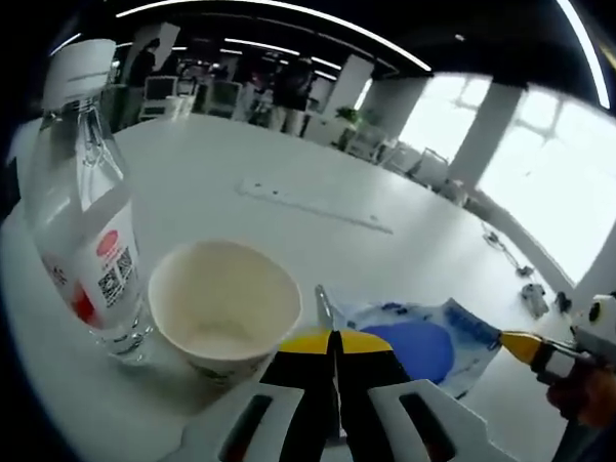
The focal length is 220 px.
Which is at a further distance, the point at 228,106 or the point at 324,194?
the point at 228,106

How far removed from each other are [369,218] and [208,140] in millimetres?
446

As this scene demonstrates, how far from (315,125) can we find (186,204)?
9.464 feet

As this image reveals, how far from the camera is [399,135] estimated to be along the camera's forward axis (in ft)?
12.789

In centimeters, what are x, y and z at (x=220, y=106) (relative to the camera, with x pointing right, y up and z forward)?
(-111.5, 154.5, 222.7)

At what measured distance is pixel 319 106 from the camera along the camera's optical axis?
16.456 feet

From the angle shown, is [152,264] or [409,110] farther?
[409,110]

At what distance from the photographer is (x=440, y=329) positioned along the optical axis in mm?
181

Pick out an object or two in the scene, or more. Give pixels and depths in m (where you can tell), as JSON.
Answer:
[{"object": "flat strip", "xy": [313, 204], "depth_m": 0.379}, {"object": "blue-and-white plastic packet", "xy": [422, 339], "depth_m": 0.169}, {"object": "clear plastic water bottle", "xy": [84, 211]}, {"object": "paper cup", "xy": [226, 311]}, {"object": "table", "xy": [287, 170], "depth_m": 0.479}]

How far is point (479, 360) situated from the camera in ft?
0.470

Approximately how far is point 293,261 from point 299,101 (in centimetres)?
256.2

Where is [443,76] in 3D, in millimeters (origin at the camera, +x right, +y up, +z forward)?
(2418, 2957, 2697)

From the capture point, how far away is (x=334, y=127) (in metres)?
2.845

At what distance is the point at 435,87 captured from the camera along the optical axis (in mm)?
2907

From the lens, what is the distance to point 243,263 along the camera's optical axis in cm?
12.0

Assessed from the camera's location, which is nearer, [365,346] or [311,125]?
[365,346]

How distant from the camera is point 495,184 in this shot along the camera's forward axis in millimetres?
1769

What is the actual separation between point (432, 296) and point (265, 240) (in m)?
0.248
